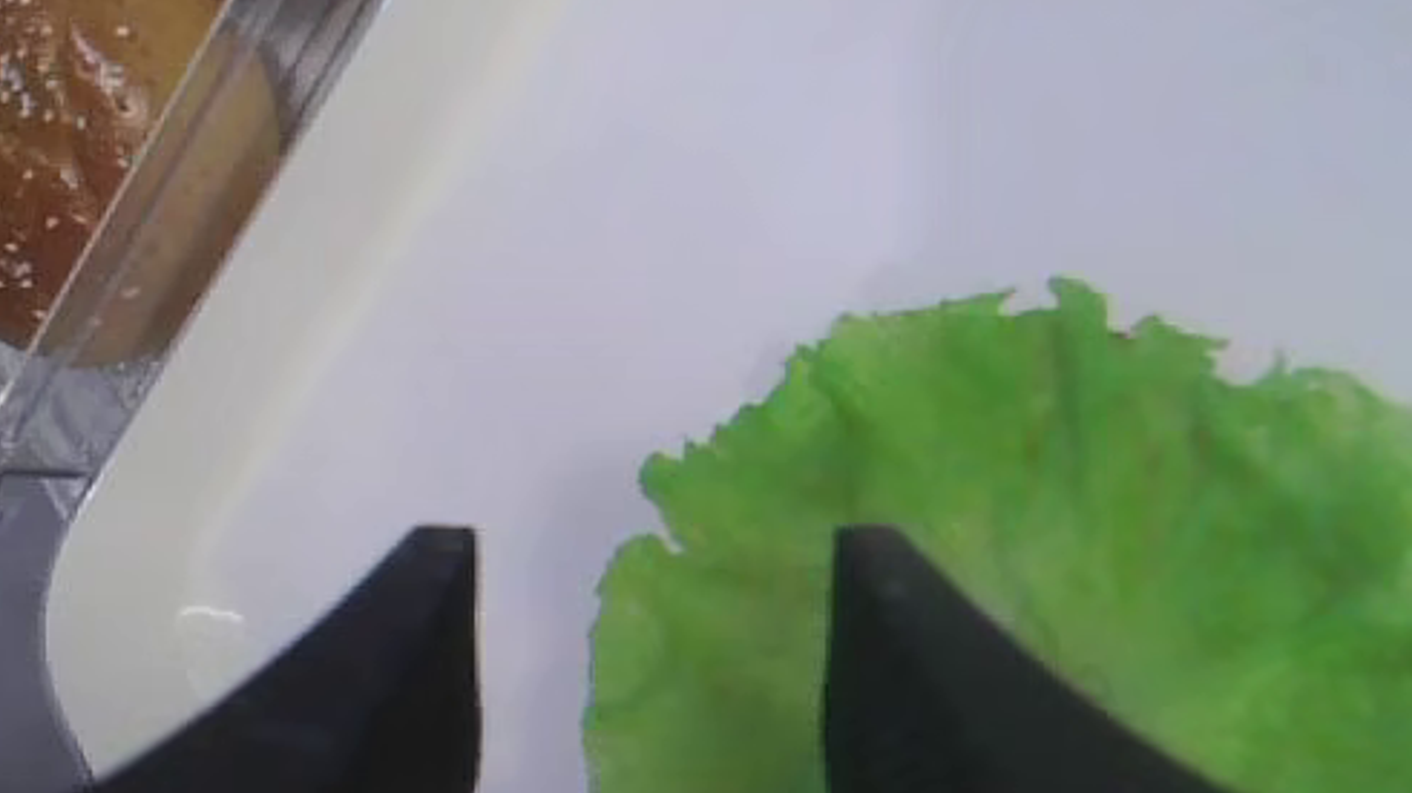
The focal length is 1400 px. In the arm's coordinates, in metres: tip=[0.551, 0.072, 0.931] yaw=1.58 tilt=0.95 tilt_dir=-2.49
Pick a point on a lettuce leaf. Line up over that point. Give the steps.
Lettuce leaf: pixel (1275, 570)
Going straight down, the gripper lands at: (1073, 698)
Offset right in the picture ≈ 0.032 m
Offset up in the picture ≈ 0.012 m
Picture right, in the arm's axes = (cos(yaw), sin(yaw)) = (cos(1.58), sin(1.58)) = (-0.009, 1.000)
Picture up, in the arm's axes = (-sin(yaw), cos(yaw)) = (-1.000, -0.009)
Move = offset right × picture right + offset up × picture up = 0.032 × (-0.009, 1.000) + 0.012 × (-1.000, -0.009) = (-0.012, 0.032) m
New position = tip + move = (0.551, 0.072) + (-0.012, 0.032) = (0.539, 0.104) m
Distance to move = √((-0.012)² + 0.032²) = 0.034 m
Lined up before moving (within 0.02 m)? 0.034 ≥ 0.02, so no
